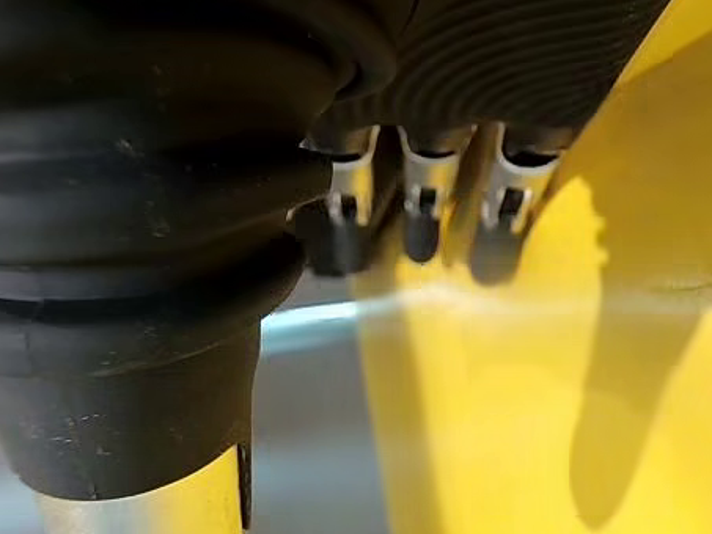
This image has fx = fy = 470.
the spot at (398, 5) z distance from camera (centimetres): 6.5
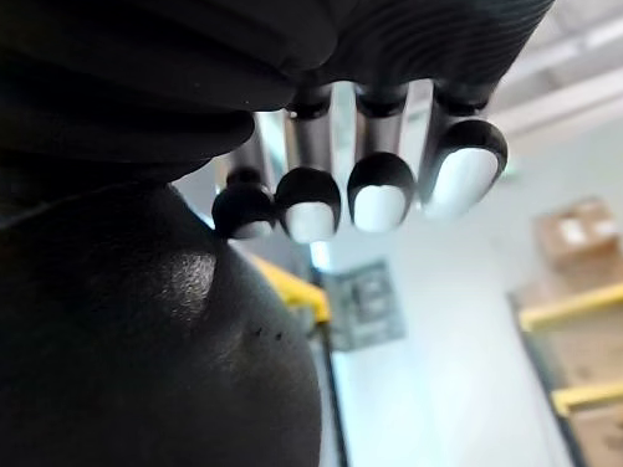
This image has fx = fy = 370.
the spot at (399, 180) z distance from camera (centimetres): 12.7
